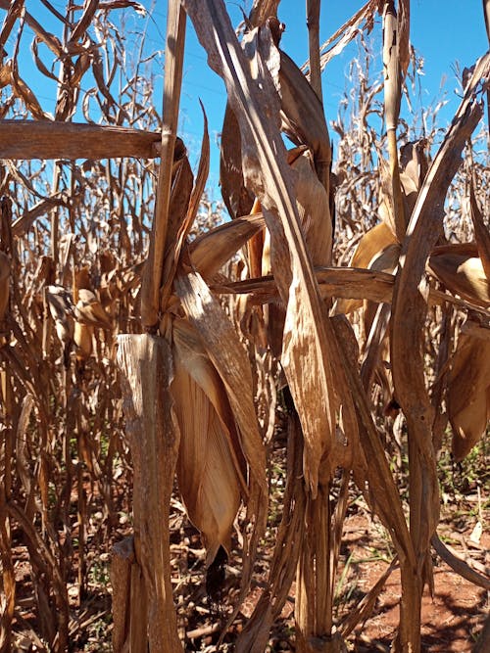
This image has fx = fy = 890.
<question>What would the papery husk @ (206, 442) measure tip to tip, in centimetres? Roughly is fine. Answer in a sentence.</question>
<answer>I'd say 23 cm.</answer>
